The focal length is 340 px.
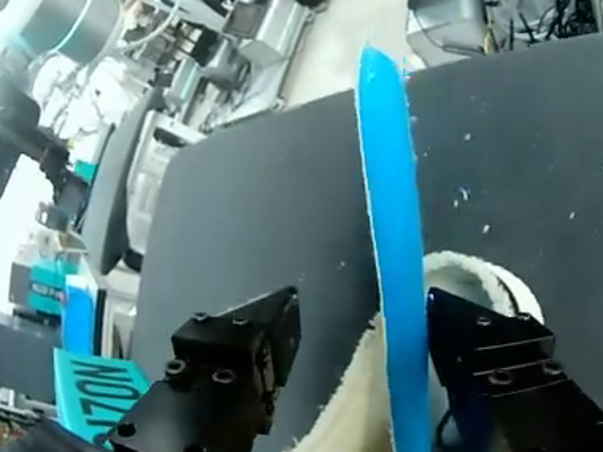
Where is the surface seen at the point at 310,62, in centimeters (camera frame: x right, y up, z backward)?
(2.5, 88.0, -167.0)

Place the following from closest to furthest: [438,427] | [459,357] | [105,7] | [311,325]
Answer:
[459,357] < [438,427] < [311,325] < [105,7]

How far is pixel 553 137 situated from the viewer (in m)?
0.14

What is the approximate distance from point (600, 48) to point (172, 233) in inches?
21.36

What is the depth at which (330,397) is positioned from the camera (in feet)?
0.70

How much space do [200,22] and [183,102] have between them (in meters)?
1.21

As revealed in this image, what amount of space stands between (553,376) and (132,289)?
1.41 metres

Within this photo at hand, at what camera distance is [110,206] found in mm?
1073

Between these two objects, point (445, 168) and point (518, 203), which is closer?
point (518, 203)

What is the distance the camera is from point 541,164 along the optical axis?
0.14m

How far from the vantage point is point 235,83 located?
2.07 meters

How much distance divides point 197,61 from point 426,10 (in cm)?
181.2

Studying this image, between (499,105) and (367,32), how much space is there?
1.51m

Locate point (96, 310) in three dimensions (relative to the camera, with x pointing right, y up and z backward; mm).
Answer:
(-786, -341, -1072)

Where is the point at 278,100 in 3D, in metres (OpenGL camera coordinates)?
(-0.137, 0.662, -1.707)

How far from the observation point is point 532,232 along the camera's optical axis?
0.468 feet

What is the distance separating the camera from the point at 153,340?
471mm

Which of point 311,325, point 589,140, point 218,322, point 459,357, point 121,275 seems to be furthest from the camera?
point 121,275

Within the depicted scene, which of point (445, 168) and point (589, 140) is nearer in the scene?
point (589, 140)

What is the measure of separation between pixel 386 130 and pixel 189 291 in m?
0.37

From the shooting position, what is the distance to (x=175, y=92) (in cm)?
275.5

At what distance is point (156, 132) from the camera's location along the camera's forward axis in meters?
1.17
